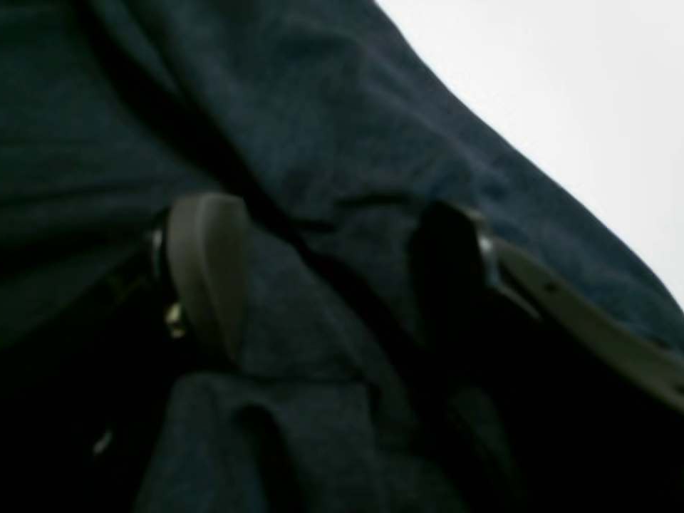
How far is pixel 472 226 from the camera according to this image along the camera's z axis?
8.4 centimetres

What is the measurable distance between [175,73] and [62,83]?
0.029m

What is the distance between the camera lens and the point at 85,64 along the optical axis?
10.4 centimetres

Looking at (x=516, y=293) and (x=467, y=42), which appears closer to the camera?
(x=516, y=293)

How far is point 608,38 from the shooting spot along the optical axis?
0.193 metres

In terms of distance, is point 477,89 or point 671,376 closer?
point 671,376

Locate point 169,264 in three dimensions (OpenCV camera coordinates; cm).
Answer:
(-3.3, 0.2, 7.4)

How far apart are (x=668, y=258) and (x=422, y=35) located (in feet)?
0.458

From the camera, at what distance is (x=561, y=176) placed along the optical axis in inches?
6.33

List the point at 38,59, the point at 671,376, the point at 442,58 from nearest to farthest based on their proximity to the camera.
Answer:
the point at 671,376 < the point at 38,59 < the point at 442,58

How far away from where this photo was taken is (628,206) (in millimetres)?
168

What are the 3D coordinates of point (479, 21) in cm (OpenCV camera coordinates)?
(5.9, -10.1, 16.9)

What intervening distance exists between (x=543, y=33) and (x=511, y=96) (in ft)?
0.146

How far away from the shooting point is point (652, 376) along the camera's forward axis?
0.055 m

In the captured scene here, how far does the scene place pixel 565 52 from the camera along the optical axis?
0.591ft

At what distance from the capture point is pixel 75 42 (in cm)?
10.4

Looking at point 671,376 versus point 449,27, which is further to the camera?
point 449,27

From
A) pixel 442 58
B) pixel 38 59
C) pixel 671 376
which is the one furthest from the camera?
pixel 442 58

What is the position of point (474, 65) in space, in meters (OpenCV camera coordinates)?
(0.054, -0.079, 0.162)

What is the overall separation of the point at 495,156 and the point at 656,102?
0.127m

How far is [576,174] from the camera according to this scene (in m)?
0.164

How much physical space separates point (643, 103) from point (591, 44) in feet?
0.124

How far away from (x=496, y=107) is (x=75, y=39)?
146 mm
